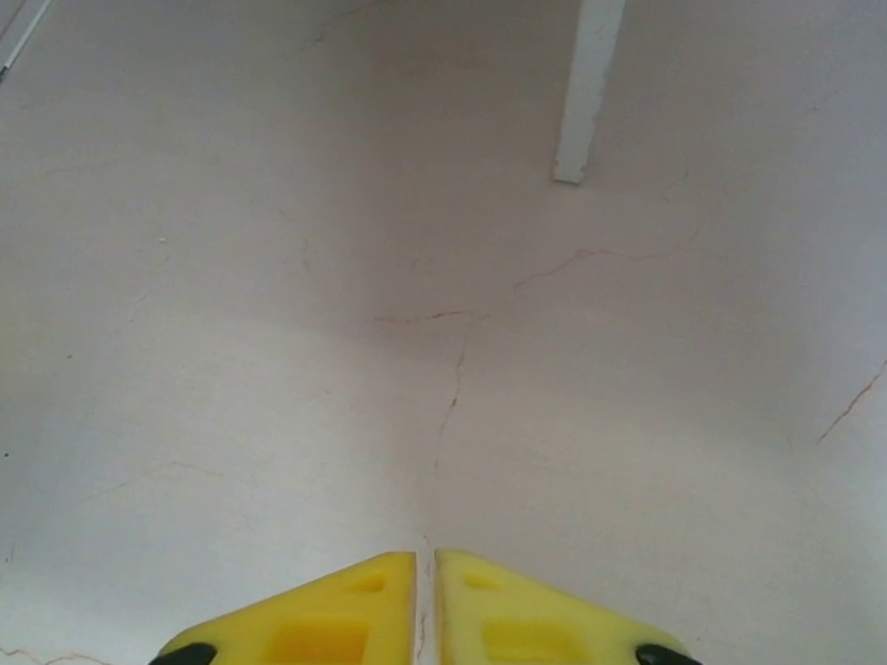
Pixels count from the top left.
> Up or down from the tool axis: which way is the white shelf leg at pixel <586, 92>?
Up
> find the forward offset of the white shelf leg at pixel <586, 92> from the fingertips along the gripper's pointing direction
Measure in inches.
5.7 in
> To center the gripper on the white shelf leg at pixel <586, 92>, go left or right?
Right
